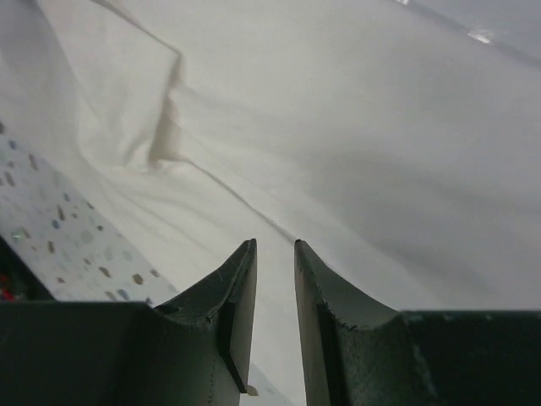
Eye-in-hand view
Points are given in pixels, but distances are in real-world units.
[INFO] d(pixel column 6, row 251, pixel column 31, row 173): 0.193 metres
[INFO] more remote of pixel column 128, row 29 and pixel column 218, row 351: Pixel column 128, row 29
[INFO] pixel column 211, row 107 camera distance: 0.203 metres
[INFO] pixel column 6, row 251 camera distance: 0.478 metres
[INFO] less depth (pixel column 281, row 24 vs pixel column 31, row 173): Pixel column 281, row 24
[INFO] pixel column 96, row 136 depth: 0.277 metres
